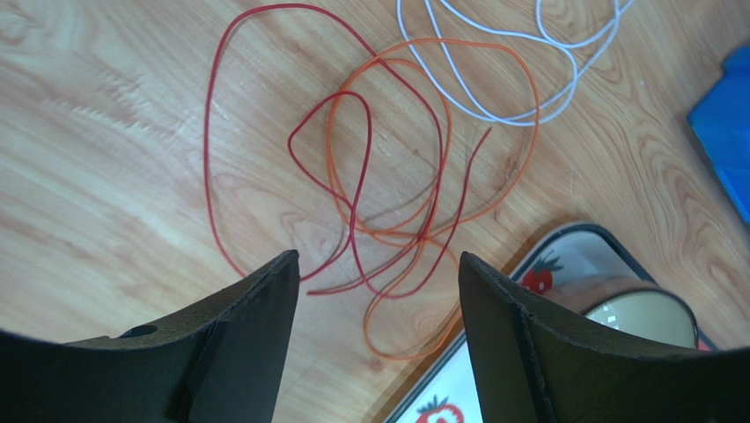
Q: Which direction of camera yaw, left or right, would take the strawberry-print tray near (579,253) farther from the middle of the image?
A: left
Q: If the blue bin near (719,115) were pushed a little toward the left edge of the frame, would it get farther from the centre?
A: no
